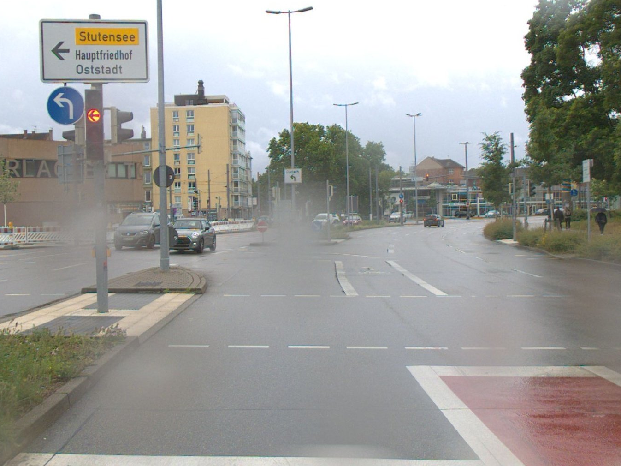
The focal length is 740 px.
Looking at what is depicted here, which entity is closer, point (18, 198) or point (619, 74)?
point (619, 74)

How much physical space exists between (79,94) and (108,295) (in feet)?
14.1

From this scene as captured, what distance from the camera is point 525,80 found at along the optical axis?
2090 inches

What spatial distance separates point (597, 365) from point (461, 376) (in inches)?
63.8

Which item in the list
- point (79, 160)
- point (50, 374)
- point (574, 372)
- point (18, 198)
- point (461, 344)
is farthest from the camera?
point (18, 198)

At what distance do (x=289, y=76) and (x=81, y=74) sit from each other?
29.5m

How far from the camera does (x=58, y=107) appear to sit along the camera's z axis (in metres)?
11.7

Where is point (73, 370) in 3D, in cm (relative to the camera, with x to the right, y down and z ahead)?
(-213, 117, 663)

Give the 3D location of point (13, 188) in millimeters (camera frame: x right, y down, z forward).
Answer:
(-19786, -2843, 48838)

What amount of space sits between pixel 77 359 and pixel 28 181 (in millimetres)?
54454

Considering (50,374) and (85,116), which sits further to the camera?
(85,116)

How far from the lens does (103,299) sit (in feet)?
46.2

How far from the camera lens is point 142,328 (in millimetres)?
10315

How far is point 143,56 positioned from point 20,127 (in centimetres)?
221

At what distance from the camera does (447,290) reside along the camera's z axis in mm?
15715

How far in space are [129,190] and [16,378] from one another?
59907 millimetres

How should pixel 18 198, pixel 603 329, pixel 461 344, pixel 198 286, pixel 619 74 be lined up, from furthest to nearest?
1. pixel 18 198
2. pixel 619 74
3. pixel 198 286
4. pixel 603 329
5. pixel 461 344

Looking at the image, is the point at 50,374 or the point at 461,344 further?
the point at 461,344

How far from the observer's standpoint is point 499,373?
7492 millimetres

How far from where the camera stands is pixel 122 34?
38.7ft

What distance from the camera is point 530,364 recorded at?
26.0 ft

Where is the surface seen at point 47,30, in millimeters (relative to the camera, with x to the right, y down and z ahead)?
(-4163, -3058, 11574)

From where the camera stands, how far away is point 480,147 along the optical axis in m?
52.8
